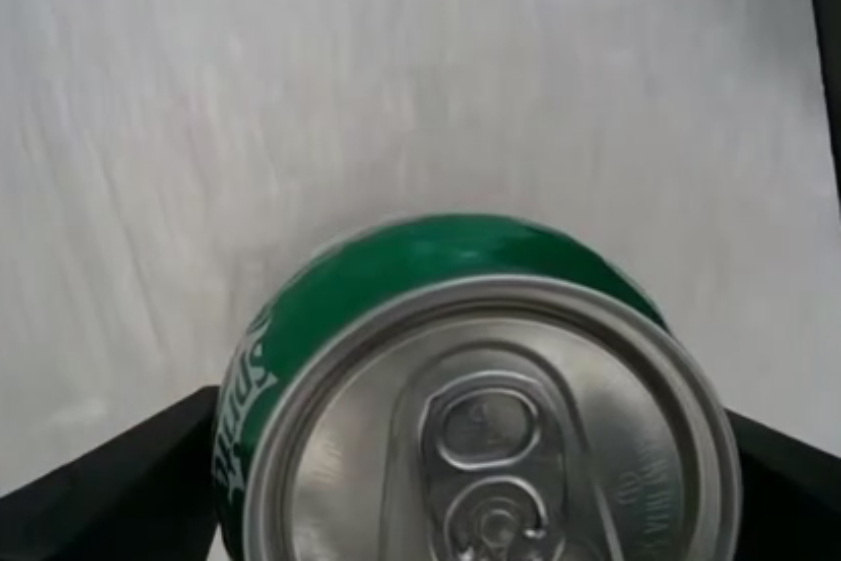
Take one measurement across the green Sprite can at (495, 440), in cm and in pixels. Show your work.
True span ≈ 5.8 cm
Edge pixels: (216, 440), (732, 440)
Span in the image = 732 − 216 = 516 px
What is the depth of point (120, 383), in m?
0.202
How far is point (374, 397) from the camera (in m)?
0.069
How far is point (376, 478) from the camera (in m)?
0.068
